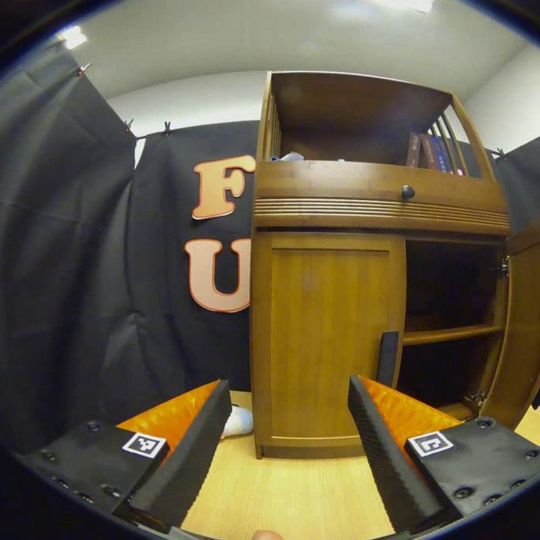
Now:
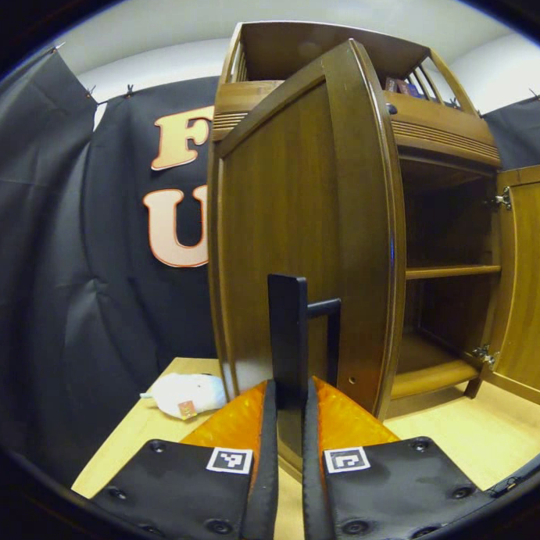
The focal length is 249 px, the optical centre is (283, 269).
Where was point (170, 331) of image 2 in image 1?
[202, 364]
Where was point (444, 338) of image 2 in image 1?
[448, 389]
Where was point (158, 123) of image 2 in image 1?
[197, 169]
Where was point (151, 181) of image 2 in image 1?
[191, 228]
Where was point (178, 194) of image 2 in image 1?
[217, 245]
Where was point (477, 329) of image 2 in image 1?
[476, 380]
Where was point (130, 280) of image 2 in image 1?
[169, 316]
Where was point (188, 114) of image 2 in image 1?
[225, 162]
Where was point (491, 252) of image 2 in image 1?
[494, 314]
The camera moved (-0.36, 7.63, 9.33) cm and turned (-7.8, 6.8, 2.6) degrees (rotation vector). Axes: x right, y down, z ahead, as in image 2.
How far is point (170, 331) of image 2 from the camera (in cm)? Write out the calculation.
Same point in image 1: (202, 364)
Lens distortion: too large to triangulate
Depth by eye ≈ 89.9 cm
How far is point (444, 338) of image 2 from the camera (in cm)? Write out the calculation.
Same point in image 1: (448, 389)
Lens distortion: too large to triangulate
Depth by eye ≈ 57.7 cm
